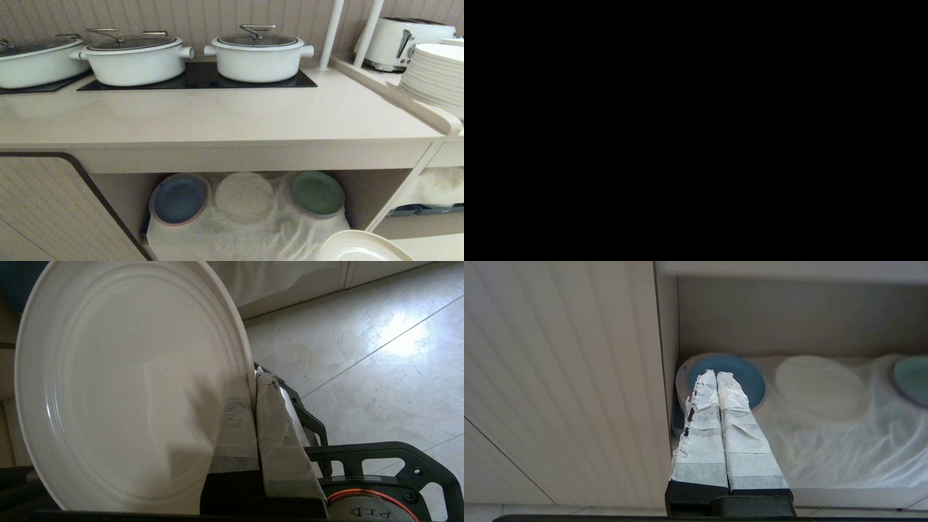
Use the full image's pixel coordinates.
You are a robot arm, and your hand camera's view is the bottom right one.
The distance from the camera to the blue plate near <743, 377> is 63.9 cm.
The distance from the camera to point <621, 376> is 38.0 cm.
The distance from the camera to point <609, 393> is 40.7 cm.
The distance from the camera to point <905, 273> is 28.5 cm.
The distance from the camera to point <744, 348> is 79.4 cm.
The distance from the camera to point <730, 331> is 75.3 cm.
